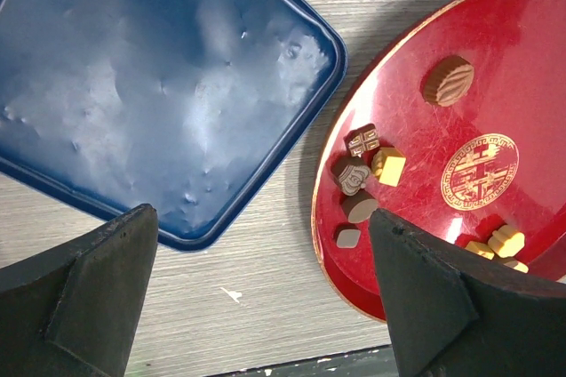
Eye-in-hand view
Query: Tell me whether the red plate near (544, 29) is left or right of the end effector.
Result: right
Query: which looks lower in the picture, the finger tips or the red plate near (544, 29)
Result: the finger tips
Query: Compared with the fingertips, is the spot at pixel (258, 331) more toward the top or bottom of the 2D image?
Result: bottom
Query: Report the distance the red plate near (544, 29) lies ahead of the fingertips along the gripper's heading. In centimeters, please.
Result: ~16 centimeters
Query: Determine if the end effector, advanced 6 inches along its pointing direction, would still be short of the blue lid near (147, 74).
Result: no
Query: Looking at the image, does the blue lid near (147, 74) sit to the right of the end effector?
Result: no
